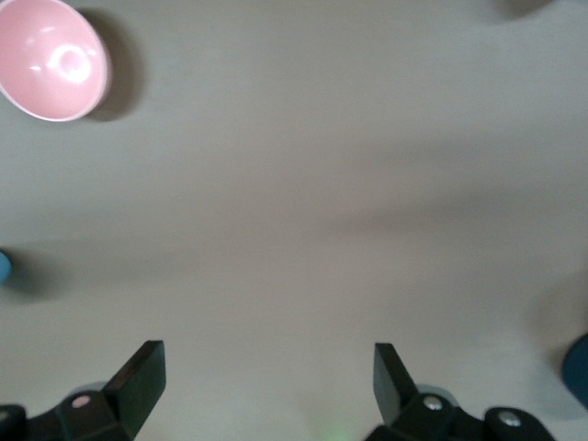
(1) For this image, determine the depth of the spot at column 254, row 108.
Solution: The depth is 47.8 cm.
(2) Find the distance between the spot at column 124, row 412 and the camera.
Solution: Maybe 11.5 cm.
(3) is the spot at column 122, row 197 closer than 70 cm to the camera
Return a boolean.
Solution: True
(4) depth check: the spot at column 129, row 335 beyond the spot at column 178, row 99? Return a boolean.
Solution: True
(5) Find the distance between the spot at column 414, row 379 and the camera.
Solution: 62.4 cm from the camera.
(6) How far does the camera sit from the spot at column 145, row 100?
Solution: Around 47.5 cm.
